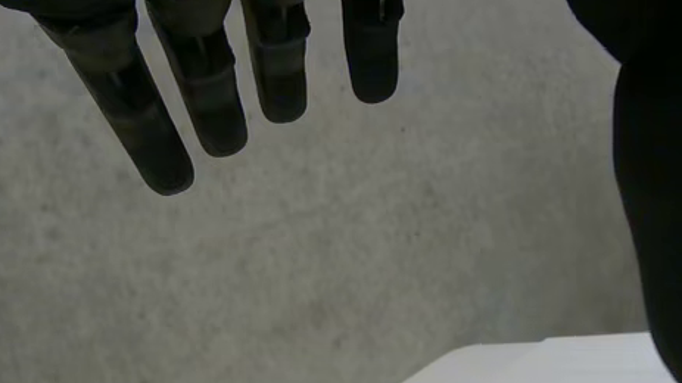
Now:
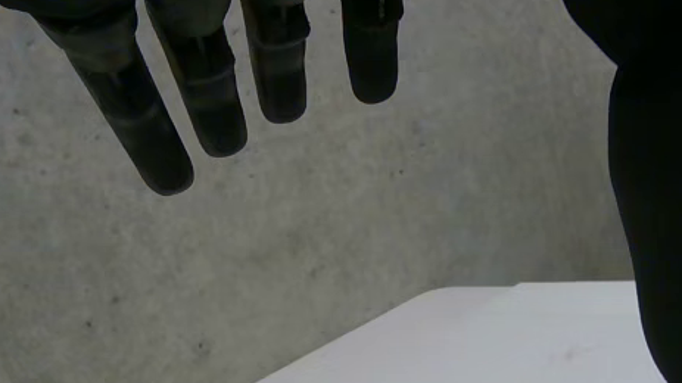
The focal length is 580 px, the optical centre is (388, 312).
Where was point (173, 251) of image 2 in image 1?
[198, 331]
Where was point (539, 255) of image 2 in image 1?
[560, 305]
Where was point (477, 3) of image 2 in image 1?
[480, 67]
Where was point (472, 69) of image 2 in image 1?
[479, 129]
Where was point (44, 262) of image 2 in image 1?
[73, 353]
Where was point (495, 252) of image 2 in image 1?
[516, 305]
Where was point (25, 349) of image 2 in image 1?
out of view
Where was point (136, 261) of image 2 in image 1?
[162, 344]
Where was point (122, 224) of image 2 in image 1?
[148, 309]
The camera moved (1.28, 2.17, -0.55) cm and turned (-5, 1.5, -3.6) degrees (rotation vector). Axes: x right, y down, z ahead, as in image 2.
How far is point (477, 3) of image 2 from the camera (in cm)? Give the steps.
In image 1: (480, 67)
Lens distortion: small
Corrected for the turn = (480, 67) rotated by (5, -1.5, 3.6) degrees = (485, 12)
Shift in y = 12 - 3 = 9 px, too small to triangulate
Depth ≈ 109.6 cm
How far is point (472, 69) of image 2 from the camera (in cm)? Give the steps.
In image 1: (479, 129)
Lens distortion: small
Corrected for the turn = (479, 129) rotated by (5, -1.5, 3.6) degrees = (479, 78)
Shift in y = 78 - 69 = 9 px, too small to triangulate
Depth ≈ 109.3 cm
